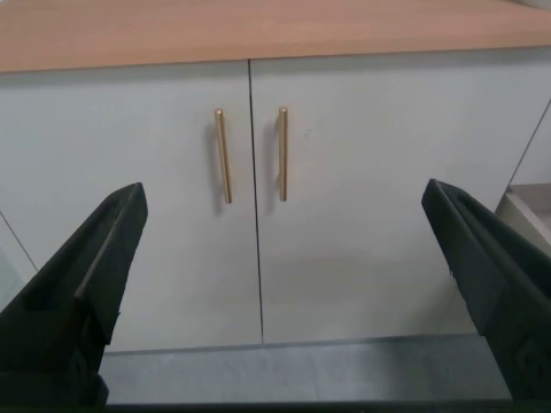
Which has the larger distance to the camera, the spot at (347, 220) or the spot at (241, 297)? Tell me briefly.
The more distant is the spot at (241, 297).
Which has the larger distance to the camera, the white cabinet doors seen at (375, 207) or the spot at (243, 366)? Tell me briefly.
The more distant is the spot at (243, 366).
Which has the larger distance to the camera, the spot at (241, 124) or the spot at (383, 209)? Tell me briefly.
The more distant is the spot at (383, 209).
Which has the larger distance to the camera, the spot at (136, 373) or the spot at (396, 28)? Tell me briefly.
The more distant is the spot at (136, 373).
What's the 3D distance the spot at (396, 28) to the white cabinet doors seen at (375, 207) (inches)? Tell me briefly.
Roughly 11 inches.
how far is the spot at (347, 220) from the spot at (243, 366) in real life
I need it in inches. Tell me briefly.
That's roughly 21 inches.
